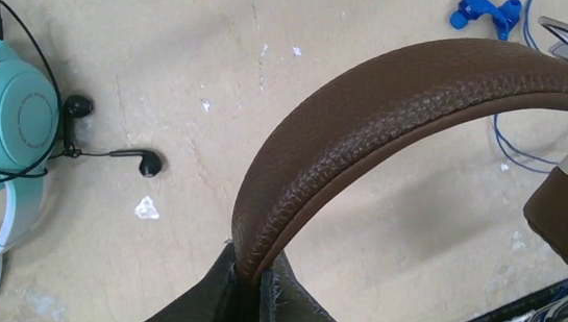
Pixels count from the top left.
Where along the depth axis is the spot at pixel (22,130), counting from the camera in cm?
It's roughly 25.5 cm from the lens.
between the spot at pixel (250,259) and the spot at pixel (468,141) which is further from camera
My answer is the spot at pixel (468,141).
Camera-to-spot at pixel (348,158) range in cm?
Depth: 9.9 cm.
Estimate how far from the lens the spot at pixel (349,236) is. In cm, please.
It's roughly 32.0 cm from the lens.
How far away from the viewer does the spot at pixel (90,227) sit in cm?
31.9 cm.
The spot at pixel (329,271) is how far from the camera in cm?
Close to 32.4 cm.
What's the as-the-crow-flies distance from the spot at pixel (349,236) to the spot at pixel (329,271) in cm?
Looks like 3.0 cm.
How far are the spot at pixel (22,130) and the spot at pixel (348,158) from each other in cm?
Estimated: 22.7 cm.
